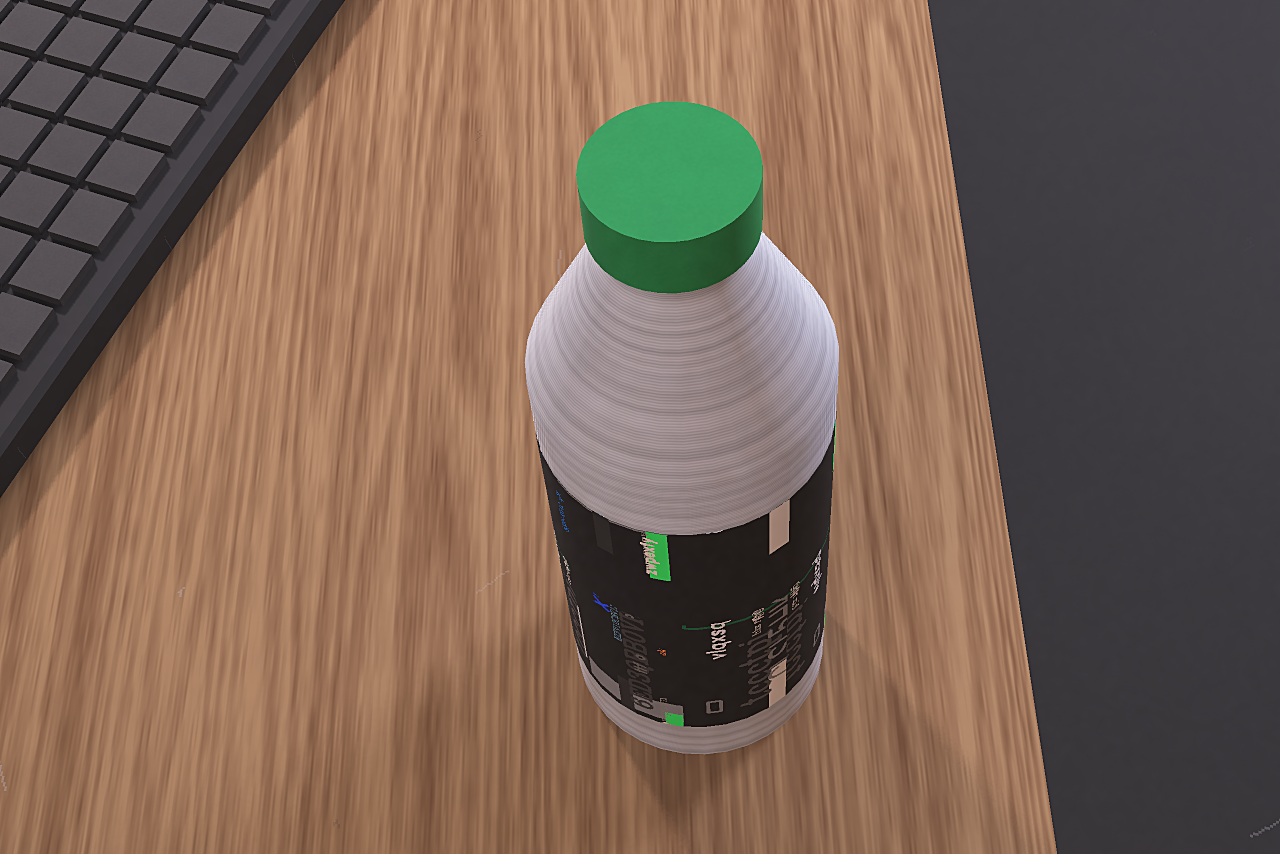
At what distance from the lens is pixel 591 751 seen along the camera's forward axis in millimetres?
416

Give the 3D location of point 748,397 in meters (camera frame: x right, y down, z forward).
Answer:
(0.019, -0.005, 0.313)

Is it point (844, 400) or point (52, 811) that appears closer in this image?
point (52, 811)

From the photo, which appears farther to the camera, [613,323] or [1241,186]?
[1241,186]

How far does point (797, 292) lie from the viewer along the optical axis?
32.1 centimetres

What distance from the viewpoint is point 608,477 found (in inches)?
12.68

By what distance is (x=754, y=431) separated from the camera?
316mm

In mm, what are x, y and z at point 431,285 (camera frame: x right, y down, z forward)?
(-57, -38, 494)

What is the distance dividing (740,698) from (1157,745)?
9.7 centimetres

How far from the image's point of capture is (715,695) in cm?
38.9

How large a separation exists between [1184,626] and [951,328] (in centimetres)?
10.0

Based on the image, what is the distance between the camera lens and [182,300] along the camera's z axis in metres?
0.496

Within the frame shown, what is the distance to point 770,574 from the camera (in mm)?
354

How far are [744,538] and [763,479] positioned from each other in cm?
1.8

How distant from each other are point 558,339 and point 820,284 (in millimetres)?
179

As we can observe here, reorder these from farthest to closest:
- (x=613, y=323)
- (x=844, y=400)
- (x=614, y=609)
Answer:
1. (x=844, y=400)
2. (x=614, y=609)
3. (x=613, y=323)

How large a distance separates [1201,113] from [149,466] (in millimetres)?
304

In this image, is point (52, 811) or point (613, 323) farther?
point (52, 811)

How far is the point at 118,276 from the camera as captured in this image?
485 mm

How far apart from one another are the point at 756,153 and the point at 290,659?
7.87 inches

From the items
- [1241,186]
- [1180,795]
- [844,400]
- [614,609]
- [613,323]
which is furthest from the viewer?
[1241,186]

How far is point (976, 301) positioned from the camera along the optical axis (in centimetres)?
48.1

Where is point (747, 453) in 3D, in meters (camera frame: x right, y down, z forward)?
(0.019, 0.005, 0.317)
